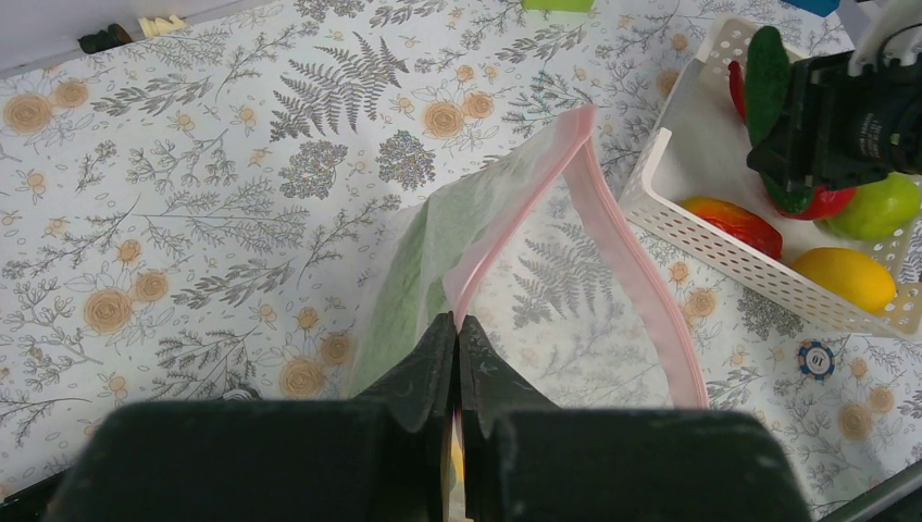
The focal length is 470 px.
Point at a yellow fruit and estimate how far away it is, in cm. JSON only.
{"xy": [839, 269], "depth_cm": 44.0}
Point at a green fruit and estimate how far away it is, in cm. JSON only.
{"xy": [882, 209], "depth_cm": 45.6}
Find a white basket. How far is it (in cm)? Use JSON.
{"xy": [693, 158], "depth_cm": 50.2}
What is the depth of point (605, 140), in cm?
49.9
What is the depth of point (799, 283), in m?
0.420
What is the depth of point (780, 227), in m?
0.503
